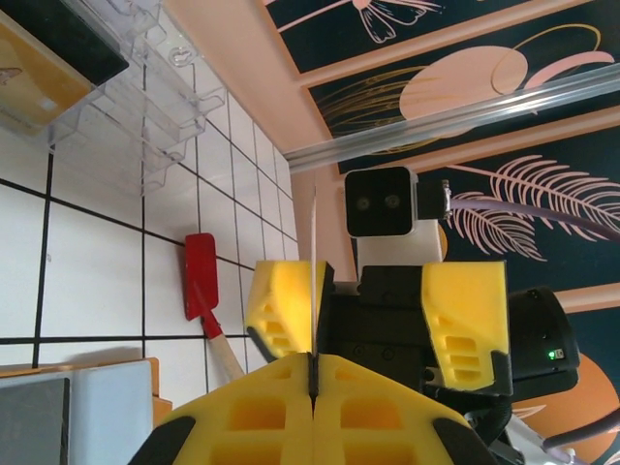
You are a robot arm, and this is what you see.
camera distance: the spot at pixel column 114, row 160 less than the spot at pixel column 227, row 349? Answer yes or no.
Yes

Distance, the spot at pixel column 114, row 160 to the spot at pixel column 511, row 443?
40.6 cm

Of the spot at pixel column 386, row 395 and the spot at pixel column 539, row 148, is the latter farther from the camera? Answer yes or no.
Yes

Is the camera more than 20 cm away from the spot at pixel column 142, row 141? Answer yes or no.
Yes

